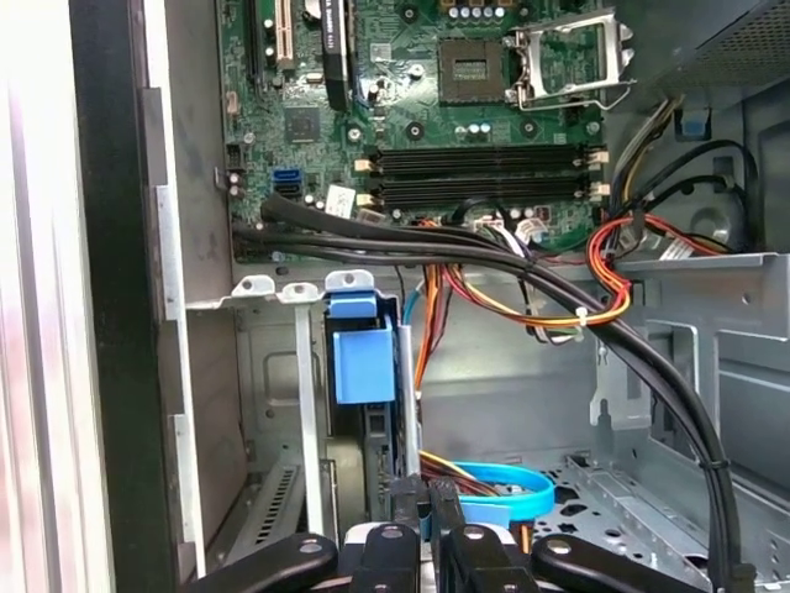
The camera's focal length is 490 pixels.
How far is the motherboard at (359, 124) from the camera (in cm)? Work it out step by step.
Real size ≈ 24.3 cm
Opposite edges: (224, 124), (601, 124)
Size in the image = 601 − 224 = 377 px
Depth = focal length × real size / size in the image = 490 × 24.3 / 377 = 31.6 cm
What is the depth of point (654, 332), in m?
0.291
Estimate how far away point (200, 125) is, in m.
0.264
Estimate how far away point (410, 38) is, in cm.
31.1
